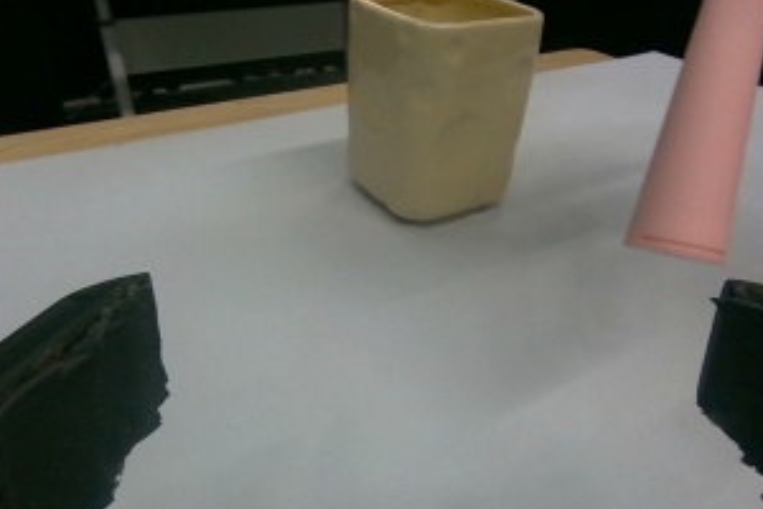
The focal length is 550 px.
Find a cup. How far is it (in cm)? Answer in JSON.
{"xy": [443, 41], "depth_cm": 25.4}
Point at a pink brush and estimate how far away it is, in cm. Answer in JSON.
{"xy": [680, 225], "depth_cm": 15.9}
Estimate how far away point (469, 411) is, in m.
0.218
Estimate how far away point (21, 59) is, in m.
1.464
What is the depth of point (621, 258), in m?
0.307
